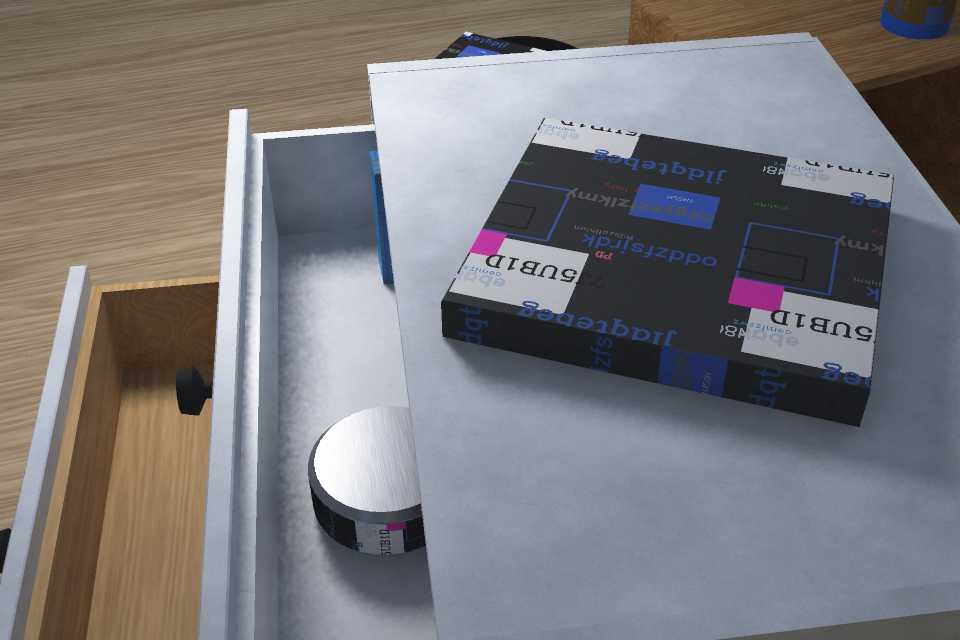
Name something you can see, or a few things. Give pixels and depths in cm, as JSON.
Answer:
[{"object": "box", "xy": [683, 268], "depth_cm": 57.5}]

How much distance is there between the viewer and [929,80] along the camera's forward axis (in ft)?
4.18

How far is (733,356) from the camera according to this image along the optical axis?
52.6 centimetres

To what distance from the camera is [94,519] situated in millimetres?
763

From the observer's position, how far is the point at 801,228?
1.968 ft

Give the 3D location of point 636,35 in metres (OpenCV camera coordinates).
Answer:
(0.158, -0.287, 1.161)

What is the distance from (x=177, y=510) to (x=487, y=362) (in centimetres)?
33.5

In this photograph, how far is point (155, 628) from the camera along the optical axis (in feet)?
2.37

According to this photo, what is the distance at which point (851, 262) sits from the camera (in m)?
0.58

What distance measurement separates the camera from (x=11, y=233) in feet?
4.16

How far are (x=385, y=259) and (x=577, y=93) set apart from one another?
6.63 inches

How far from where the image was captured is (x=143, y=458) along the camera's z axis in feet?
2.73

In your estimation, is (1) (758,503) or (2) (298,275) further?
(2) (298,275)

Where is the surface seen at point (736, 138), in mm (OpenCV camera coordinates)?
(159, -112, 712)

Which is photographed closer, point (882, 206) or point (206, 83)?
point (882, 206)

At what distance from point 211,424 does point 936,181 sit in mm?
1016

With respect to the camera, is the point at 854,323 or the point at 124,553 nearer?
the point at 854,323

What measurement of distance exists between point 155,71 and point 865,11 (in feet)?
3.00
